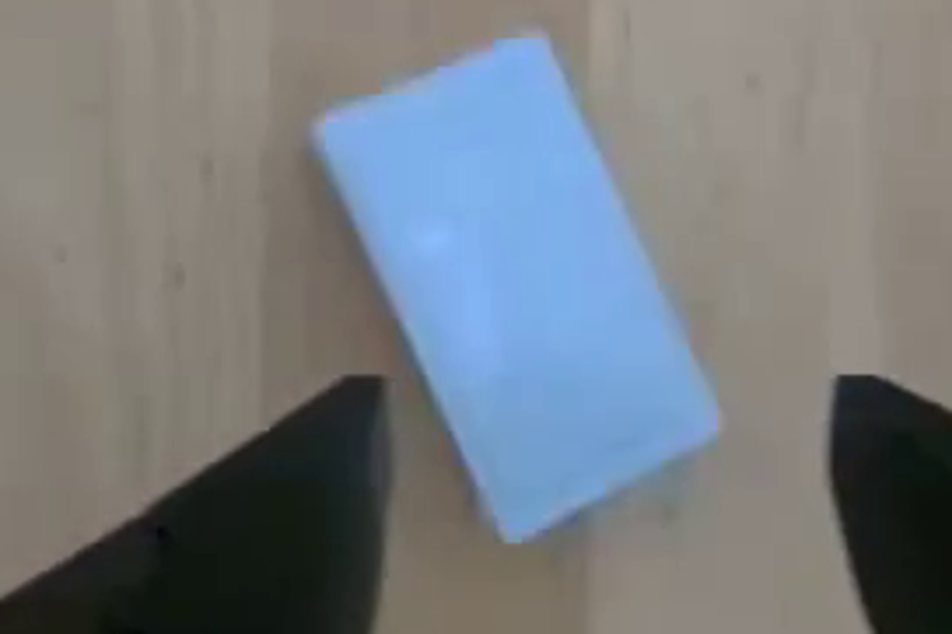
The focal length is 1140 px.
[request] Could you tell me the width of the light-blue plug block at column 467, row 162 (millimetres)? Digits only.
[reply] 33
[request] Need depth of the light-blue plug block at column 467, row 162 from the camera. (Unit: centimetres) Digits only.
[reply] 14.8
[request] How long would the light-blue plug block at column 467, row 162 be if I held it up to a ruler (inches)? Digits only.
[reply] 2.3
